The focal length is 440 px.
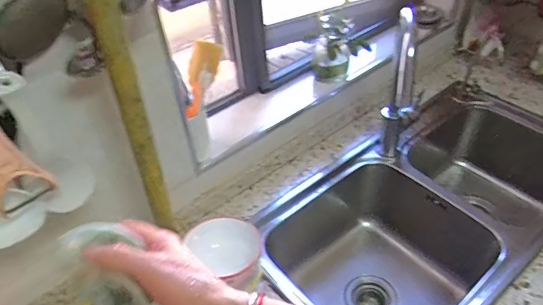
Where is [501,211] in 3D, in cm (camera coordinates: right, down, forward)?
(57.2, 14.6, 109.7)

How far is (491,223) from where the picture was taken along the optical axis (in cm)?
83.8

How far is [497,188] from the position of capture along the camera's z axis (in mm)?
1140

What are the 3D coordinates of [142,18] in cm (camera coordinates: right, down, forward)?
(-17.5, -18.1, 59.9)

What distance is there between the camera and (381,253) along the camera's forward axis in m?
1.010

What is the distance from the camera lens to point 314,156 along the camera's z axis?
991mm

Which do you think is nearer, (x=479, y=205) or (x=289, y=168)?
(x=289, y=168)

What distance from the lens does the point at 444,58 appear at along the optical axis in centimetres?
113.9

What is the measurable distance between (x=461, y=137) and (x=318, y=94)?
415 millimetres

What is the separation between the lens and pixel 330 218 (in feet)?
3.799

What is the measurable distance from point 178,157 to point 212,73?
0.521ft

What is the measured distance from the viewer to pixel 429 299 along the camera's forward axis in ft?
3.065

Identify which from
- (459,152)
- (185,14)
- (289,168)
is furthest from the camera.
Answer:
(459,152)

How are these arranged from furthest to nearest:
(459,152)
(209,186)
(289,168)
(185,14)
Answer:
1. (459,152)
2. (185,14)
3. (289,168)
4. (209,186)

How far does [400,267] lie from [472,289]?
0.180 m

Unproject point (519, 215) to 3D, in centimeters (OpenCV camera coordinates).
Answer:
(59.2, 15.0, 105.5)

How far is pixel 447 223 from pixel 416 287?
161mm

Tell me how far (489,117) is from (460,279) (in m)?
0.390

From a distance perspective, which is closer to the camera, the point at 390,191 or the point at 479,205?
the point at 390,191

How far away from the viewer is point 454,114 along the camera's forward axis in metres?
1.114

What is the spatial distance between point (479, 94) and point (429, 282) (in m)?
0.471

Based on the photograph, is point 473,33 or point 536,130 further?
point 473,33

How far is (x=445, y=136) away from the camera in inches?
46.18
